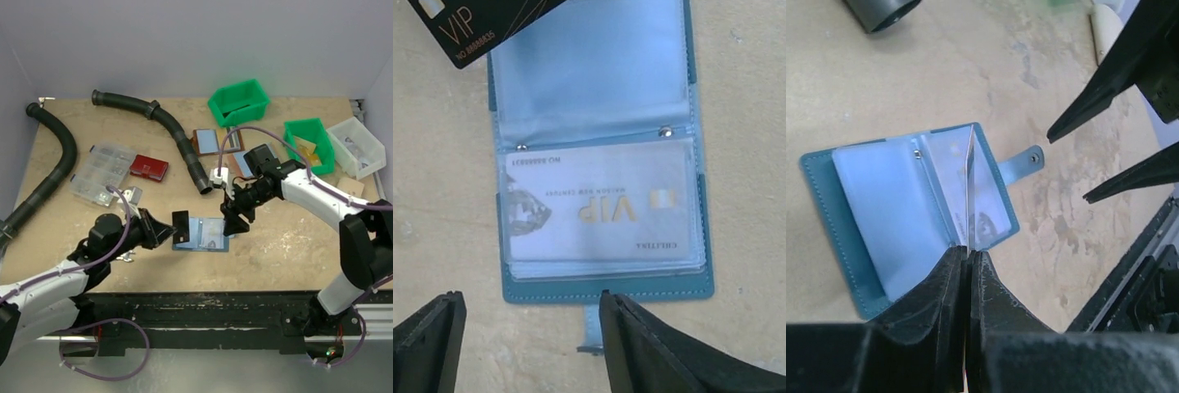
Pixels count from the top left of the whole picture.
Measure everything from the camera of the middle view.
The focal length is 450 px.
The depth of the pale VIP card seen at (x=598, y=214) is 218mm.
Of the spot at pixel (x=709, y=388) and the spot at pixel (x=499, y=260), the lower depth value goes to the spot at pixel (x=709, y=388).
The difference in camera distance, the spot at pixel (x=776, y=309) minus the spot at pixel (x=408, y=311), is -33mm.
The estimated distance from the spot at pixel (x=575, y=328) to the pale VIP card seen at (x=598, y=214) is 61mm.
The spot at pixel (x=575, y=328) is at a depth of 229mm.
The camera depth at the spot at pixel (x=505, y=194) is 226mm.
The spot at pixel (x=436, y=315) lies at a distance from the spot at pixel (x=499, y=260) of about 128mm.
